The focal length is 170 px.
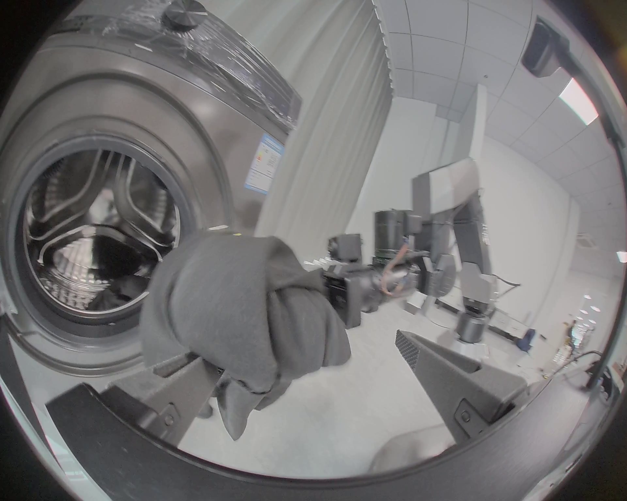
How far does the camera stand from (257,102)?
21.7 centimetres

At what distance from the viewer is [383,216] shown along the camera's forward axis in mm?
202

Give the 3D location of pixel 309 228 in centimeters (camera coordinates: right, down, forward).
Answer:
(-3.6, -19.1, 152.8)

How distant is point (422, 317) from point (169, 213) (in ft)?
7.124

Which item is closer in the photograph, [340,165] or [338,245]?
[338,245]

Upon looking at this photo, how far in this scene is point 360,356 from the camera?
78.9 cm

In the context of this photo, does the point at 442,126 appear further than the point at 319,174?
Yes

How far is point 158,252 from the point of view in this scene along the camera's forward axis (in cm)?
42.5

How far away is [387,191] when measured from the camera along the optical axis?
230.9 centimetres

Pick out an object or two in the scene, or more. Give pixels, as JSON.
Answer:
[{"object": "cloth", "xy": [241, 293]}]

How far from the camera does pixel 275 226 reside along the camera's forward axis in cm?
111.0

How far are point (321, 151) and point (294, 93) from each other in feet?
3.193

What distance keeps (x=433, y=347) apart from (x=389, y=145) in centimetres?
291.1

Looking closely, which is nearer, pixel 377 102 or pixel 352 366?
pixel 352 366

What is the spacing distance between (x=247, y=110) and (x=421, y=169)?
8.863 ft

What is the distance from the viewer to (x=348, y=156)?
158.1 cm

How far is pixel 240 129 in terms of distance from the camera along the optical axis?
22.6 centimetres

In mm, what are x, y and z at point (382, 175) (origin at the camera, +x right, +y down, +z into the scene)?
(1027, -1114, 2301)
